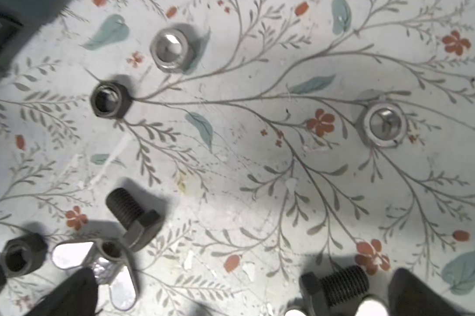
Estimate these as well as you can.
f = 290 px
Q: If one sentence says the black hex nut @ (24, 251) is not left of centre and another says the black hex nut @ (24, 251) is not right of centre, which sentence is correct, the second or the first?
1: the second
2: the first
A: 1: the second
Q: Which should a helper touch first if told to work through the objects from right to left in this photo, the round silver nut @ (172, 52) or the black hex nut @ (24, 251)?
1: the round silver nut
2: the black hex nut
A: 1: the round silver nut
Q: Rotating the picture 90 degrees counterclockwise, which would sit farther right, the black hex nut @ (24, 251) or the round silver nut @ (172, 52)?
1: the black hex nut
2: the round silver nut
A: 1: the black hex nut
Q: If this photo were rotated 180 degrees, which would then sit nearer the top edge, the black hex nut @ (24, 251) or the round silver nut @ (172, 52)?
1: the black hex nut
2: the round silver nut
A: 1: the black hex nut
